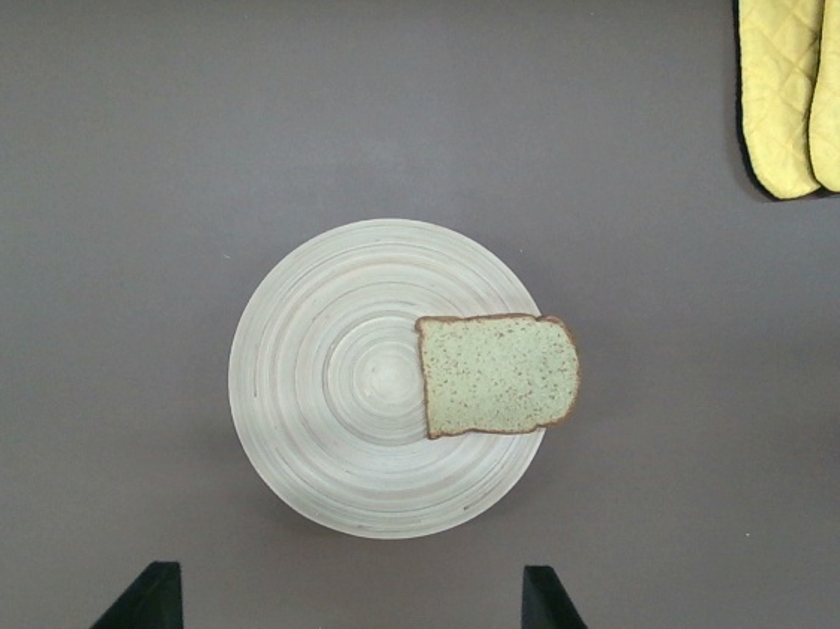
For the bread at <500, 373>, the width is fourteen centimetres.
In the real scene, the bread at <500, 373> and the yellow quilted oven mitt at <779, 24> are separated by forty-one centimetres, point to point.
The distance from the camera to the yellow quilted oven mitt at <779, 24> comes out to fifty-three centimetres.
